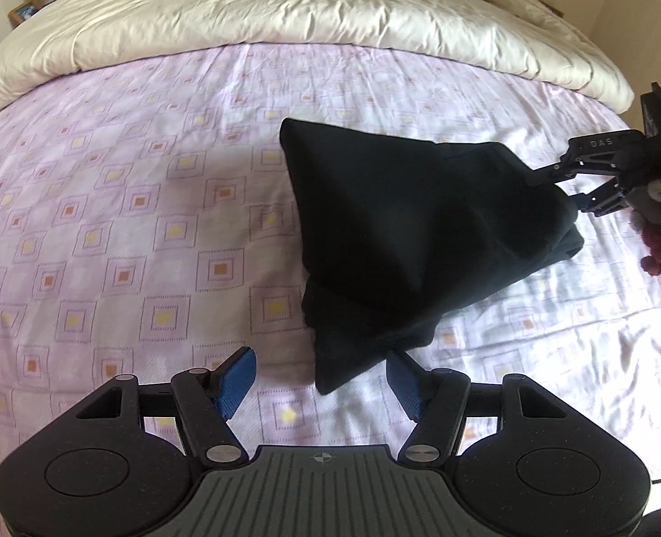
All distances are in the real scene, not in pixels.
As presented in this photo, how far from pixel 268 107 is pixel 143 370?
1.077ft

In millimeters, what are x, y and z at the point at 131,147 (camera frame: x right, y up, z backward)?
(-230, 144, -325)

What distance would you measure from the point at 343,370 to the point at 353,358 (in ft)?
0.035

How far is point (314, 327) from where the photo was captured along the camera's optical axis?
0.241 metres

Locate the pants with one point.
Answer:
[406, 247]

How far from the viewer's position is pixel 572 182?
16.19 inches

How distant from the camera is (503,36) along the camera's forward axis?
0.542m

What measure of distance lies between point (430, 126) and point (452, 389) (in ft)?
1.338

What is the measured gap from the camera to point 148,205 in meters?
0.286

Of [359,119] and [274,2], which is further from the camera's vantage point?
[274,2]

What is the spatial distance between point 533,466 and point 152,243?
11.76 inches

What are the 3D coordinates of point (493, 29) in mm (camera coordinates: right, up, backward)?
(362, 529, -538)

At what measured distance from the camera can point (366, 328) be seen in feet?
0.755

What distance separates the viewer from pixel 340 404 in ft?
0.729

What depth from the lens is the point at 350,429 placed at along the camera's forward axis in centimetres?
21.4

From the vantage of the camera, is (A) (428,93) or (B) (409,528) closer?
(B) (409,528)

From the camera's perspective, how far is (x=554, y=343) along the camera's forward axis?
0.861 feet

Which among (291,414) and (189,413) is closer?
(189,413)

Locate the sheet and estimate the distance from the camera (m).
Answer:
[122,229], 0.269 m
